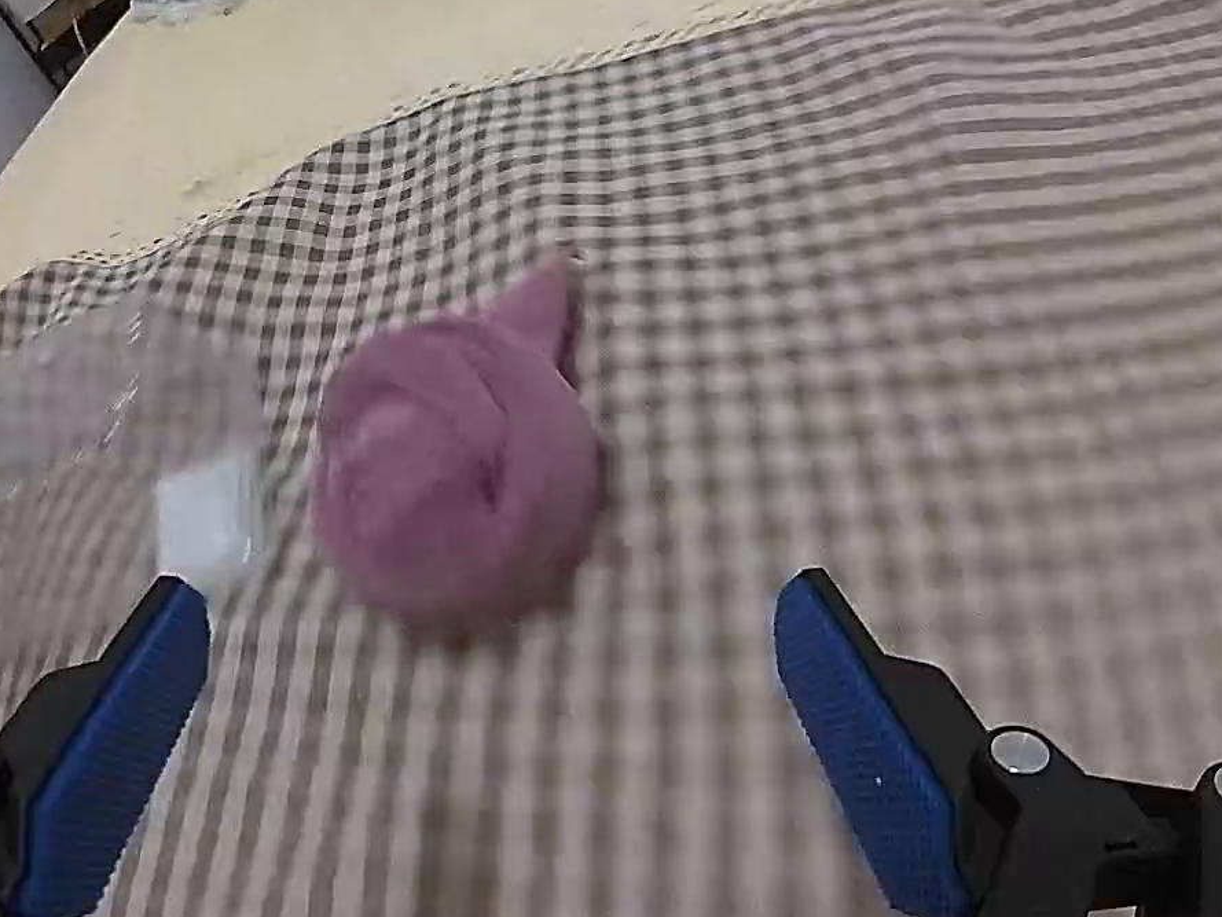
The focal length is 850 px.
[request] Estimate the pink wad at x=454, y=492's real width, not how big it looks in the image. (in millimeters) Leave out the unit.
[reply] 74
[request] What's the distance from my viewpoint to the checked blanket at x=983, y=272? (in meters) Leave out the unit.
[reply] 0.200
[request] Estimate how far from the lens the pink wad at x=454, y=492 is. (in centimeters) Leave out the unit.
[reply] 19.5
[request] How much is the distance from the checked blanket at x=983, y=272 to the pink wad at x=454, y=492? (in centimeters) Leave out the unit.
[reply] 15.0
